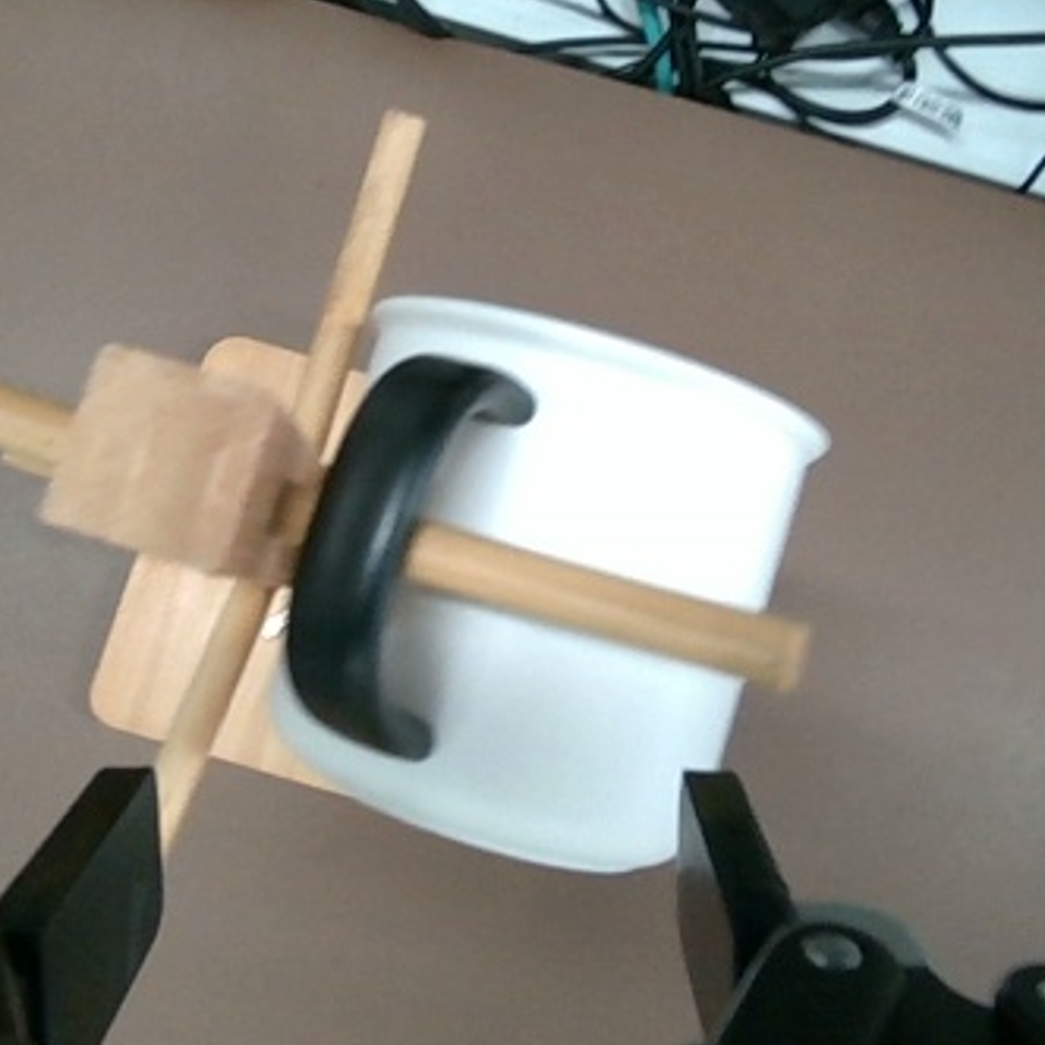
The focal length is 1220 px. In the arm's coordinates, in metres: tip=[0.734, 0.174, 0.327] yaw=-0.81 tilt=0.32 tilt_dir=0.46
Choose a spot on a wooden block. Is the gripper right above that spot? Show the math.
Wooden block: pixel (177, 457)
Going straight down, the gripper lands at: (407, 825)
Gap right in the picture ≈ -0.032 m
Gap up in the picture ≈ 0.054 m
Picture right, in the arm's axes = (cos(yaw), sin(yaw)) = (cos(-0.81), sin(-0.81)) = (0.689, -0.724)
Picture up, in the arm's axes = (-sin(yaw), cos(yaw)) = (0.724, 0.689)
Move = gap right × picture right + gap up × picture up = -0.032 × (0.689, -0.724) + 0.054 × (0.724, 0.689) = (0.017, 0.060) m
Target = tip + move = (0.734, 0.174) + (0.017, 0.060) = (0.751, 0.234) m
Distance to move = √(0.017² + 0.060²) = 0.062 m
Lined up (within 0.02 m)? 0.062 ≥ 0.02, so no
